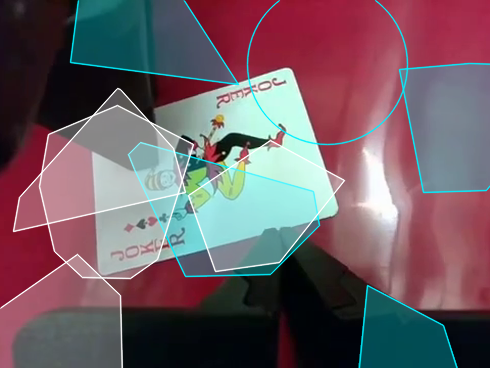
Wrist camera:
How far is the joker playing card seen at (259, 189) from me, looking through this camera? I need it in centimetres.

11.5 cm

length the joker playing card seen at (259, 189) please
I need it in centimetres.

8.6 cm

